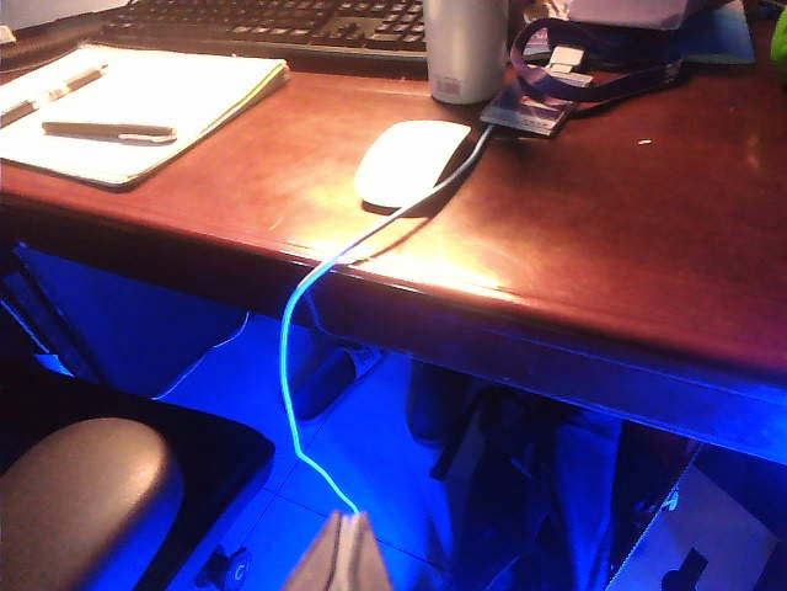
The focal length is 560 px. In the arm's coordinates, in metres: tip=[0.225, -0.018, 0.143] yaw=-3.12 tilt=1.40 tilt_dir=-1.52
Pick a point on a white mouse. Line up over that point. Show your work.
White mouse: pixel (411, 163)
Going straight down, the gripper lands: below the picture
Offset right in the picture ~ -0.001 m
Offset up in the picture ~ 0.307 m
Picture right, in the arm's axes = (cos(yaw), sin(yaw)) = (cos(-3.12), sin(-3.12)) = (-1.000, -0.022)
Picture up, in the arm's axes = (-sin(yaw), cos(yaw)) = (0.022, -1.000)
Move = offset right * picture right + offset up * picture up = -0.001 * (-1.000, -0.022) + 0.307 * (0.022, -1.000) = (0.008, -0.307) m
Goal = tip + move = (0.225, -0.018) + (0.008, -0.307) = (0.233, -0.325) m
Distance to move = sqrt(0.008**2 + (-0.307)**2) = 0.307 m
Lined up to begin with (within 0.02 m)? 0.307 >= 0.02, so no
